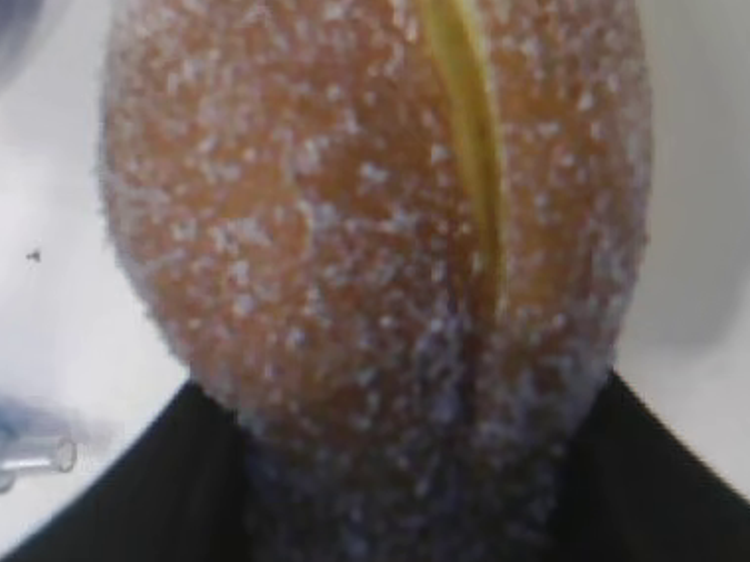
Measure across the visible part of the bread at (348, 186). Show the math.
Real size: about 5.2 cm
Endpoints: (103, 186), (648, 186)
Size in the image = 648 - 103 = 545 px
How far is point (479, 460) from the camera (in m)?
0.086
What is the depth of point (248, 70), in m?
0.084
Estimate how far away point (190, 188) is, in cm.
8.6
